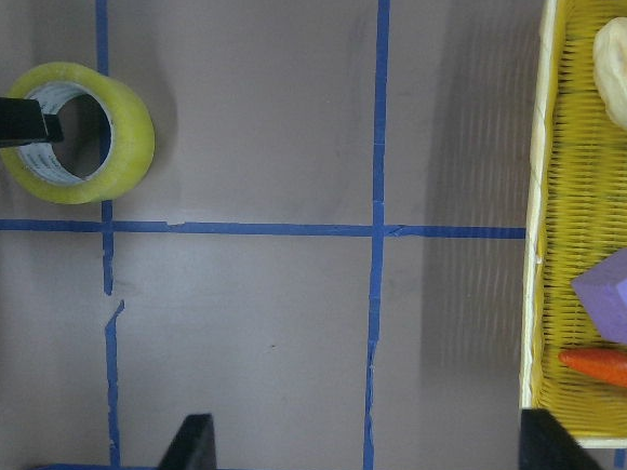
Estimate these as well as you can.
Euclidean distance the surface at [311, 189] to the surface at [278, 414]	21.6 cm
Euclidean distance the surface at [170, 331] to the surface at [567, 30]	44.0 cm
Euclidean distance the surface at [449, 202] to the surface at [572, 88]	14.1 cm
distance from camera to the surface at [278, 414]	47.6 cm
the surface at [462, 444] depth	47.0 cm
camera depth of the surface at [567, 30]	41.4 cm
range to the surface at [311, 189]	44.8 cm
